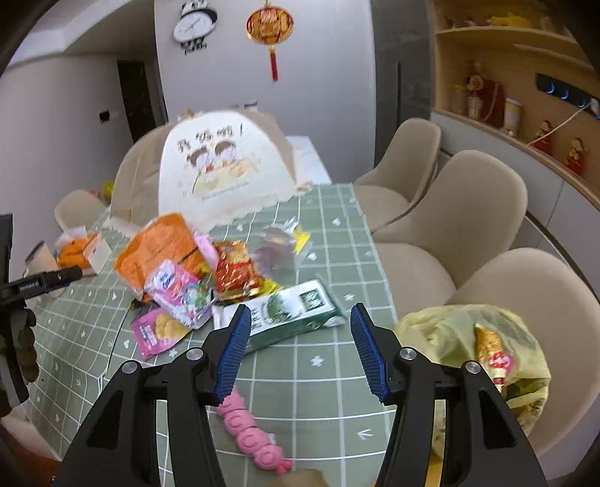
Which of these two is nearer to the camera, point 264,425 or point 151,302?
point 264,425

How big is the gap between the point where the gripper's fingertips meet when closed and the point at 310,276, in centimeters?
23.2

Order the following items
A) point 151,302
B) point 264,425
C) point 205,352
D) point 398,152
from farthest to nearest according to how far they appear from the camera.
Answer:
point 398,152
point 151,302
point 264,425
point 205,352

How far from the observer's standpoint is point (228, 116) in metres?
0.521

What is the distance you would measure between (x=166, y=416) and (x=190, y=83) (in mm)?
2141

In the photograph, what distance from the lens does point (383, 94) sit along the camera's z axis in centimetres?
140.0

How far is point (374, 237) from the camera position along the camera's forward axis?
959mm

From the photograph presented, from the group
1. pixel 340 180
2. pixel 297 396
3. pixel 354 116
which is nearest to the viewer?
pixel 297 396

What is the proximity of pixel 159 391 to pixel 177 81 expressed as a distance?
2206 mm

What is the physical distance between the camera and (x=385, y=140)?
160.2 centimetres

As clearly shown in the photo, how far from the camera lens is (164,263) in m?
0.305

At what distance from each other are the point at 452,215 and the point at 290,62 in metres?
1.652

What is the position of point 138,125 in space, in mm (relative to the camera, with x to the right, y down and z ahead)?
(-2508, -1964, 2526)

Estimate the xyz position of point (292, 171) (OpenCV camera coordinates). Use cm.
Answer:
(-2.2, -23.6, 64.6)

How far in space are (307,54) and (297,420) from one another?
2.084 metres

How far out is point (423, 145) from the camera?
93.1 centimetres

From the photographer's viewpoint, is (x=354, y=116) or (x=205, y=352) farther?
(x=354, y=116)

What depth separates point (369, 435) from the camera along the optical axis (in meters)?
0.178

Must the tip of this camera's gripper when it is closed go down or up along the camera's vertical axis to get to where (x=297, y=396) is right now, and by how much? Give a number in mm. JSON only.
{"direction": "down", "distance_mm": 124}

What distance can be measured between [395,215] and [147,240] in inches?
40.72

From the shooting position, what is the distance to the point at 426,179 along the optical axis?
936 millimetres

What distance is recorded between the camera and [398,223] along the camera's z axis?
91.9 cm

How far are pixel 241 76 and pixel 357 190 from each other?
1.337m

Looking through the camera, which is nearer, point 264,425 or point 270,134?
point 264,425

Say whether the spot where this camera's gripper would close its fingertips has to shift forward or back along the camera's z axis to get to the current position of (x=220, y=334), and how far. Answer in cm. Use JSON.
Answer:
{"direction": "back", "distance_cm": 3.7}

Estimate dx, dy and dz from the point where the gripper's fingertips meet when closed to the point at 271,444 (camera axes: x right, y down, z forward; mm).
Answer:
(-29, 154, 40)

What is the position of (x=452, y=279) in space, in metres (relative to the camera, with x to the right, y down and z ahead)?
(0.578, 0.104, 0.742)
